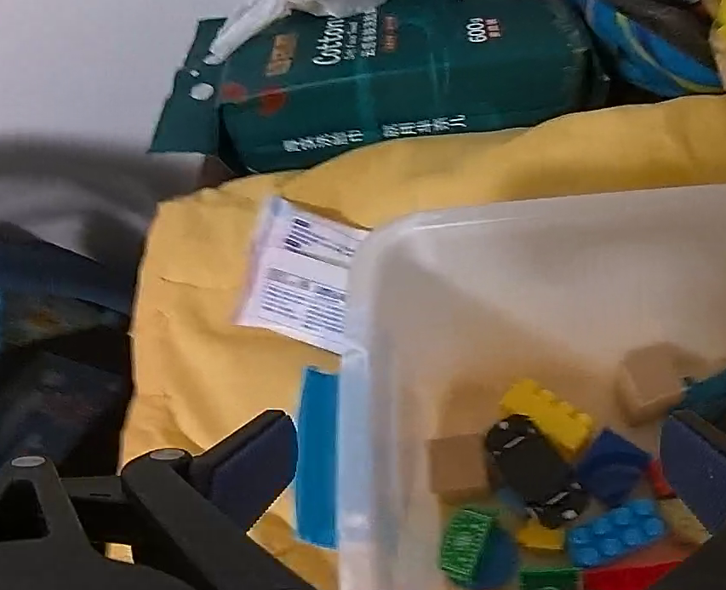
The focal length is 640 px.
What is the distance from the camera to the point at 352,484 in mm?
213

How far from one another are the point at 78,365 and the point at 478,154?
528 mm

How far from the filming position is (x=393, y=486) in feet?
0.781

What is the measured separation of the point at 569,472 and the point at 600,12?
1.042 ft

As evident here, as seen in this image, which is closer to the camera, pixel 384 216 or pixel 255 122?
pixel 384 216

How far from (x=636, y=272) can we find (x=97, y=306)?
69.4 centimetres

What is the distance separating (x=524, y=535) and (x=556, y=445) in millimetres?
52

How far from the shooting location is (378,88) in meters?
0.422

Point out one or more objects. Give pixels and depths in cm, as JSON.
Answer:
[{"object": "black toy car", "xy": [531, 466], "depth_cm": 30.7}, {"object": "yellow brick", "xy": [545, 413], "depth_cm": 32.7}, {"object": "blue brick", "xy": [616, 530], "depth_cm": 29.0}, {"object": "white translucent plastic bin", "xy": [648, 249], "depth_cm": 27.0}, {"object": "dark green tissue pack", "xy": [392, 71], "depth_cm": 41.3}, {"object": "yellow cushion", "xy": [648, 139], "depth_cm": 36.6}]

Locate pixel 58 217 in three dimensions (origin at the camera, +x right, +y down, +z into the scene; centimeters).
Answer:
(-45.7, -10.8, 86.2)

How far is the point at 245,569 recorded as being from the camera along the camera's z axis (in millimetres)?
71

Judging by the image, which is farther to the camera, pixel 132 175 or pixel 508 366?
pixel 132 175

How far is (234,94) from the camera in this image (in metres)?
0.443

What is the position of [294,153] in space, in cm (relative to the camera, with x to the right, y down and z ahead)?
(-5.4, -10.6, 47.3)

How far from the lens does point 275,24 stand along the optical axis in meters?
0.481

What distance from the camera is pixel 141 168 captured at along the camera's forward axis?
783 millimetres

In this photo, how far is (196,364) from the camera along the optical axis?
0.395m

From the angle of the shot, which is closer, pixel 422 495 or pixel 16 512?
pixel 16 512
